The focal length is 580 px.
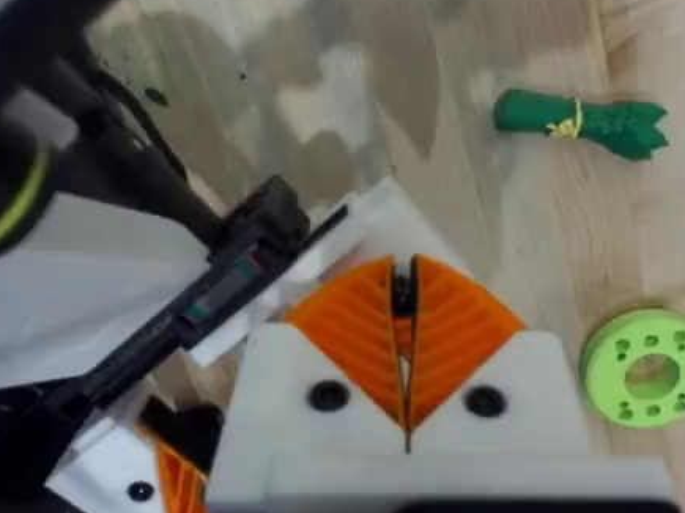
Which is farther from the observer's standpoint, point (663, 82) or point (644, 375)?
point (644, 375)

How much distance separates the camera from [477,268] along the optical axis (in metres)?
0.381

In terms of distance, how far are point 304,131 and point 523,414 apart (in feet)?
0.849

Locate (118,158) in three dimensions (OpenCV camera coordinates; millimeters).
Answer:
(-69, -31, 186)

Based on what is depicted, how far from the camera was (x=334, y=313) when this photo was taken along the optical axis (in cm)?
17.1

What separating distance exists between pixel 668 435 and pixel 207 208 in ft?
1.295

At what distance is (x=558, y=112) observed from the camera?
0.319 metres

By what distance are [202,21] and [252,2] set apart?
31mm

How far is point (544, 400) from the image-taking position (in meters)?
0.138

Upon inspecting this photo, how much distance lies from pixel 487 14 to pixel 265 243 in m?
0.222

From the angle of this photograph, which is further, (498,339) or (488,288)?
(488,288)

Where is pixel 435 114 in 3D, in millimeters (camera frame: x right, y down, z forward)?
(57, -87, 345)

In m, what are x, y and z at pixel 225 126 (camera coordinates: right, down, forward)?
(-0.071, -0.080, 0.360)

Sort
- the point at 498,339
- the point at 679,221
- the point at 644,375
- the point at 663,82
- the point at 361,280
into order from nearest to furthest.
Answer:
the point at 498,339
the point at 361,280
the point at 663,82
the point at 679,221
the point at 644,375

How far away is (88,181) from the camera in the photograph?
17.1 centimetres

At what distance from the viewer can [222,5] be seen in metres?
0.333

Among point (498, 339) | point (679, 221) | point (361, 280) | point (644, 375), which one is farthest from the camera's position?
point (644, 375)

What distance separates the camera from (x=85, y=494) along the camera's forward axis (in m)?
0.227

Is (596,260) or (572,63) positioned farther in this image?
(596,260)

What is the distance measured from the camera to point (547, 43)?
325mm

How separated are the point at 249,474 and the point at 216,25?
0.934 feet

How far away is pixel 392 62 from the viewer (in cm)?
33.6

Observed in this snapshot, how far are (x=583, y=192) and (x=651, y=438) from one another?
0.680ft
